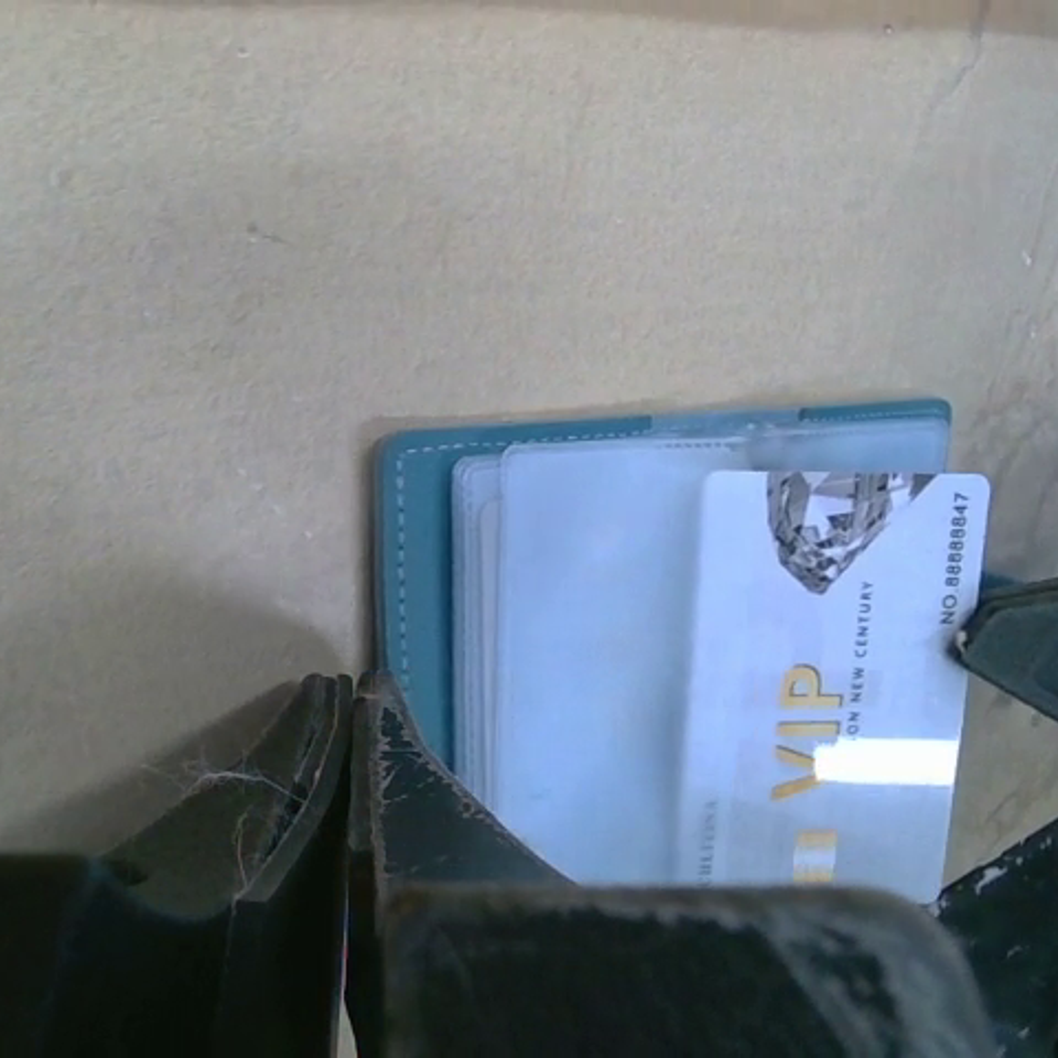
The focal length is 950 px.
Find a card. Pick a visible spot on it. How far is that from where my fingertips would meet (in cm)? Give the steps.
Where the fingertips would meet: at (352, 698), depth ~ 14.8 cm
Card: at (838, 552), depth ~ 17.2 cm
Forward = object depth - fingertip depth = 17.2 - 14.8 = 2.4 cm
Right of the fingertips ~ 8.7 cm
Down from the fingertips ~ -2.2 cm
Straight-line distance = sqrt(forward**2 + right**2 + down**2) = sqrt(2.4**2 + 8.7**2 + (-2.2)**2) = 9.3 cm
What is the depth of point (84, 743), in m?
0.133
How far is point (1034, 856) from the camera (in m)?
0.294
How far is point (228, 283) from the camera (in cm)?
13.3
